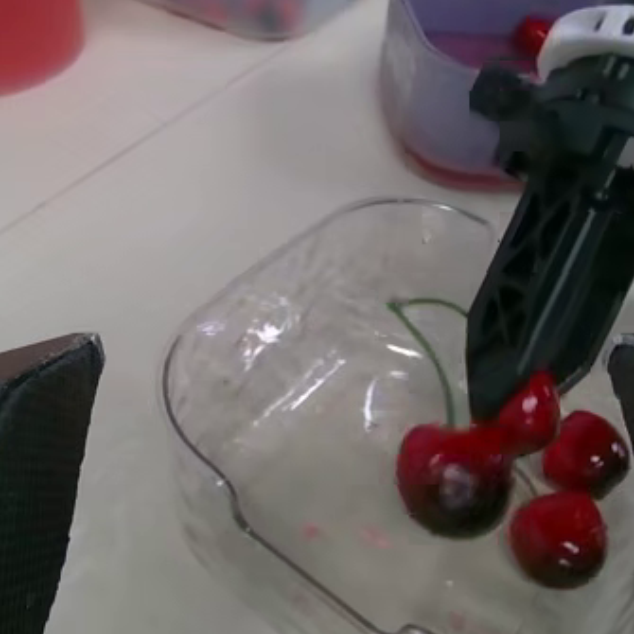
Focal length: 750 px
Query: To drag the purple plastic colander across to the cherry, does it go up or down in the image?
Result: Down.
Query: Which way along the image's horizontal axis does the cherry need to go to meet the purple plastic colander? Reply with left or right.
Result: Left.
Query: Would carrying the purple plastic colander to the cherry move it farther from the camera or closer to the camera?
Result: Closer.
Query: Is the measured width of the cherry below 2.5 inches? Reply YES or NO.
Result: YES.
